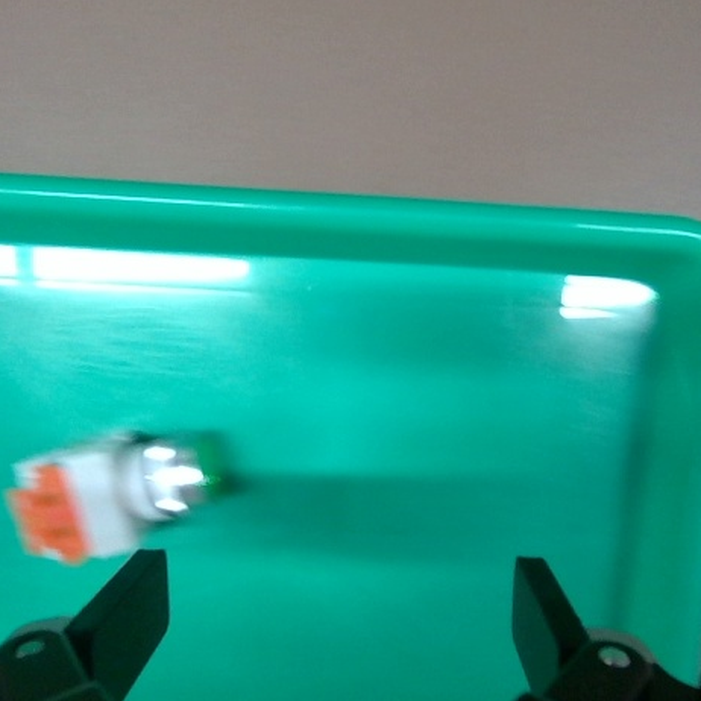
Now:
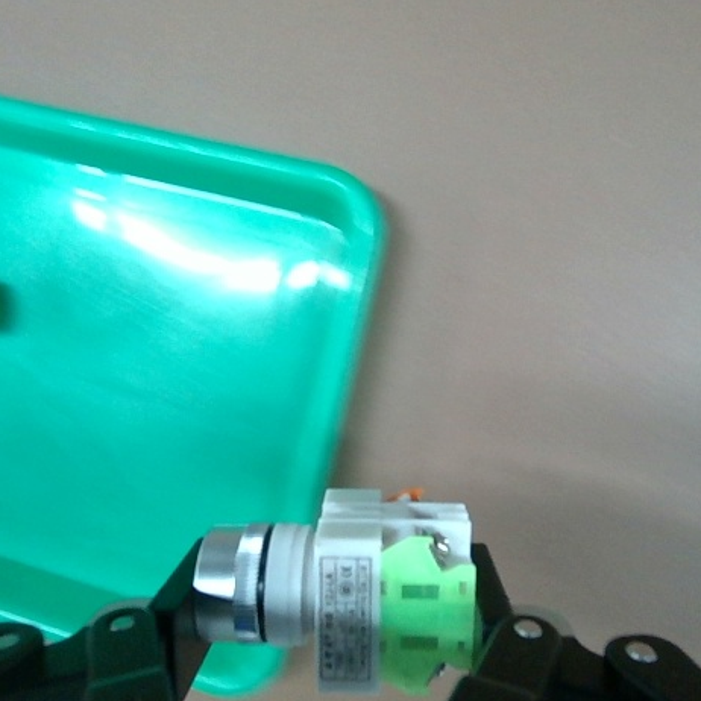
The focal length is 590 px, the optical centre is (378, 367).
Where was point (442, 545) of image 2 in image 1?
moved
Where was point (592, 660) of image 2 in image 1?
on the gripper
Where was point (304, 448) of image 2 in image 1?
[689, 559]
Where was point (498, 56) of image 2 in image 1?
out of view
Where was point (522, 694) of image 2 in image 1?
on the gripper
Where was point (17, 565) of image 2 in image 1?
out of view
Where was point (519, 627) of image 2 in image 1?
on the gripper
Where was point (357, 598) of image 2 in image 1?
out of view
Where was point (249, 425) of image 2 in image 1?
[587, 540]
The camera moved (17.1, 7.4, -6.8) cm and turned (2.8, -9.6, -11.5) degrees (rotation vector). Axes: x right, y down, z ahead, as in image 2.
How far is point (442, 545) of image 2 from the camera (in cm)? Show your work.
In image 1: it moved, so can't triangulate
Depth ≈ 12.4 cm
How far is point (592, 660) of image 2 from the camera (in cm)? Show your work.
In image 1: it moves with the camera, so can't triangulate
Depth ≈ 11.2 cm
